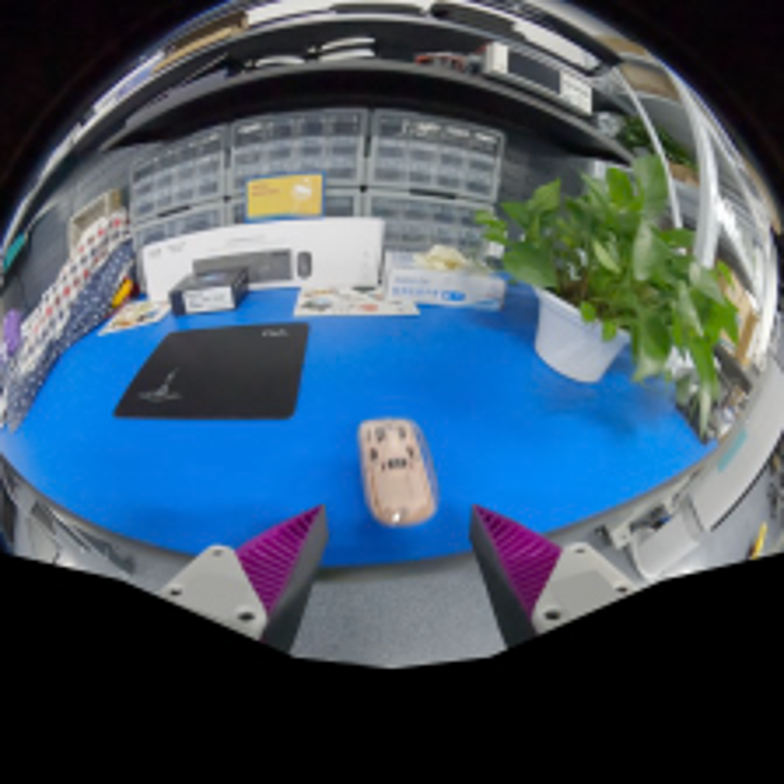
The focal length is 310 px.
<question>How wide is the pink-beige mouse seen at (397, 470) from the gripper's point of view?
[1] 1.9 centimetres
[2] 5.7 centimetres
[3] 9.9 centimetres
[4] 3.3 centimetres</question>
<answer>[2] 5.7 centimetres</answer>
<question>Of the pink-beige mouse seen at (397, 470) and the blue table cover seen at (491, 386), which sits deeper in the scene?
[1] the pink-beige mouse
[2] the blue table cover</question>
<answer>[2] the blue table cover</answer>
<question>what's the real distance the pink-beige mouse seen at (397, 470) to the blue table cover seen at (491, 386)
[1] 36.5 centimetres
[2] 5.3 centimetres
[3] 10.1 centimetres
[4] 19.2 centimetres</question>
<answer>[4] 19.2 centimetres</answer>
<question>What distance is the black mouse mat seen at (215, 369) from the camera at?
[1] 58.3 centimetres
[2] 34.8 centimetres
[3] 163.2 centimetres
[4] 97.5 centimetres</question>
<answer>[2] 34.8 centimetres</answer>
